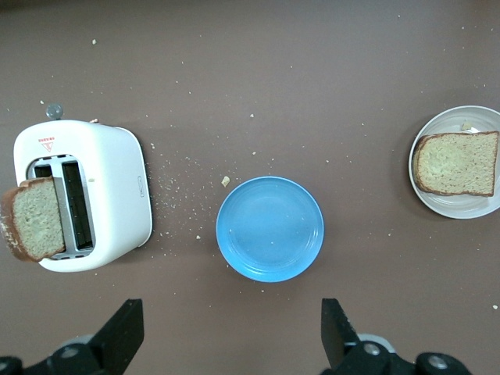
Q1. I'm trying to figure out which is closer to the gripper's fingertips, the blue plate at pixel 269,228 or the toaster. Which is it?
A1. The toaster

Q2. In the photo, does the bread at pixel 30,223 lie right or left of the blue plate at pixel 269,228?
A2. Left

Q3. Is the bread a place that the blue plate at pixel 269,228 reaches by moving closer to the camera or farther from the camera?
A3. Closer

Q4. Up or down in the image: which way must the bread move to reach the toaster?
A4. Up

